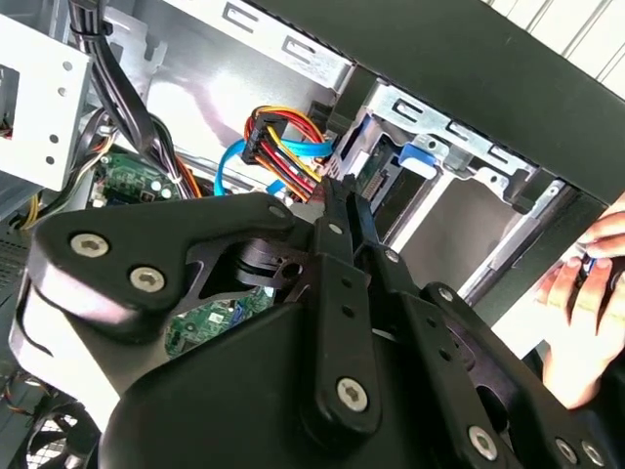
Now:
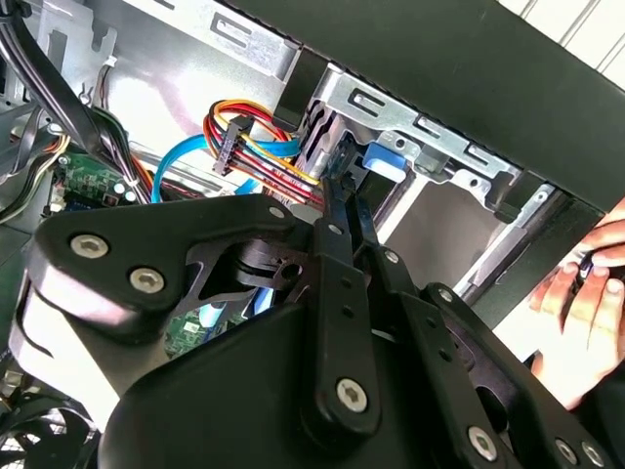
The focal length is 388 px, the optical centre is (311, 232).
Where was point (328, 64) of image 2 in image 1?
[377, 78]
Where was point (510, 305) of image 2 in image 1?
[524, 287]
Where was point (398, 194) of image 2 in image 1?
[427, 189]
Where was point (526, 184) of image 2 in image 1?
[540, 180]
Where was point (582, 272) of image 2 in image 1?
[585, 265]
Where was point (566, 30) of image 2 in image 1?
[571, 41]
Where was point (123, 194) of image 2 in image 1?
[159, 192]
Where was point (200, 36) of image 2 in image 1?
[273, 55]
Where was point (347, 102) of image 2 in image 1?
[391, 109]
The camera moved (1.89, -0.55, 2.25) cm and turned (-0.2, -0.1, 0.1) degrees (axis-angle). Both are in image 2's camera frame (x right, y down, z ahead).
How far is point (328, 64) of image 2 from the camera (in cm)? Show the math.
Same point in image 1: (377, 78)
Lens distortion: small
Corrected for the turn = (377, 78) rotated by (0.2, 0.1, -0.1) degrees = (378, 76)
Disparity in x = 378 − 328 = 50 px
Pixels from centre = 378 − 311 = 67 px
Depth = (focal length × move right − pixels from centre × move ahead) ÷ disparity = (388 × 1.89 − 67 × 2.25) ÷ 50 = (733.32 − 150.75) ÷ 50 = 582.57 ÷ 50 = 11.7 cm
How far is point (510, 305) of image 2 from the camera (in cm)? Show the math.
Same point in image 1: (524, 287)
Lens distortion: small
Corrected for the turn = (524, 287) rotated by (0.2, 0.1, -0.1) degrees = (525, 285)
Disparity in y = 285 − 305 = -20 px
Pixels from centre = 285 − 232 = 53 px
Depth = (focal length × move down − pixels from centre × move ahead) ÷ disparity = (388 × (-0.55) − 53 × 2.25) ÷ (-20) = (-213.4 − 119.25) ÷ (-20) = -332.65 ÷ (-20) = 16.6 cm
